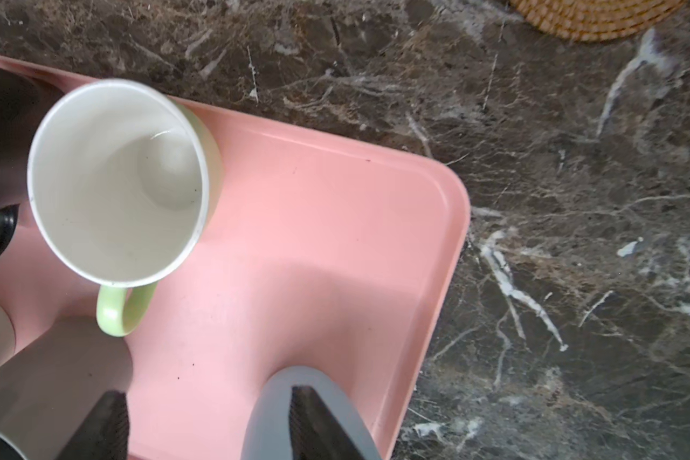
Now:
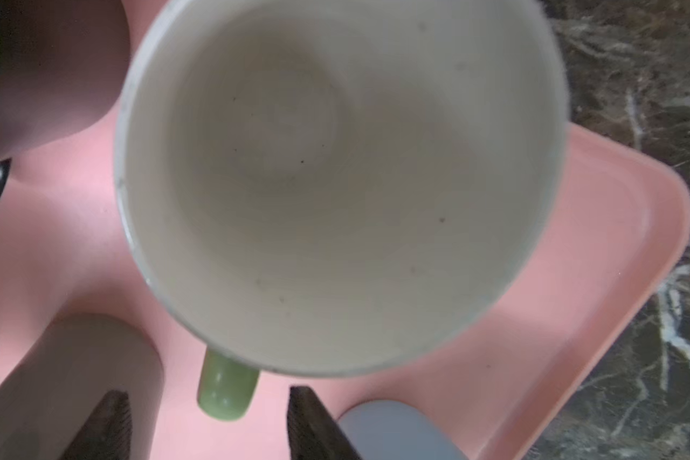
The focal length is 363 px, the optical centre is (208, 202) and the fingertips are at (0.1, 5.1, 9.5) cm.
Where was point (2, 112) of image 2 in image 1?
out of view
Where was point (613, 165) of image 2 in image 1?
[411, 165]
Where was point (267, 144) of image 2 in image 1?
[166, 183]
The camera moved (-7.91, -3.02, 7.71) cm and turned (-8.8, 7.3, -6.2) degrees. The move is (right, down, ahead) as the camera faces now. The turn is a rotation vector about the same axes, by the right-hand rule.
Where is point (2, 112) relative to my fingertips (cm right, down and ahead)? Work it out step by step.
Same point in image 1: out of view, so can't triangulate
Depth by eye ≈ 8.1 cm
Right of the camera = (x − centre x) × depth ÷ focal length = (2 − 208) × 8.1 ÷ 363 = -4.6 cm
Down from the camera = (y − centre y) × depth ÷ focal length = (112 − 202) × 8.1 ÷ 363 = -2.0 cm
Offset = (right, down, depth) − fingertips = (-4.6, -2.0, 8.1) − (0.1, 5.1, 9.5) = (-4.7, -7.1, -1.4) cm
Between the fingers? no
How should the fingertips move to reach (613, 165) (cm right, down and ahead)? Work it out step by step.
Same point in image 1: (411, 165)
Lens distortion: small
With the camera's turn undone = (411, 165) rotated by (8.8, -7.3, 6.2) degrees = (363, 131)
Shift in x = 363 − 613 = -250 px
Pixels from centre = 363 − 208 = 155 px
Depth = (focal length × move right − pixels from centre × move ahead) ÷ shift = (363 × (-7.91) − 155 × 7.71) ÷ (-250) = (-2871.33 − 1195.05) ÷ (-250) = -4066.38 ÷ (-250) = 16.3 cm
Right of the camera ≈ 18.3 cm
Down from the camera ≈ -1.5 cm
Offset = (right, down, depth) − fingertips = (18.3, -1.5, 16.3) − (0.1, 5.1, 9.5) = (18.2, -6.6, 6.8) cm
Between the fingers? no
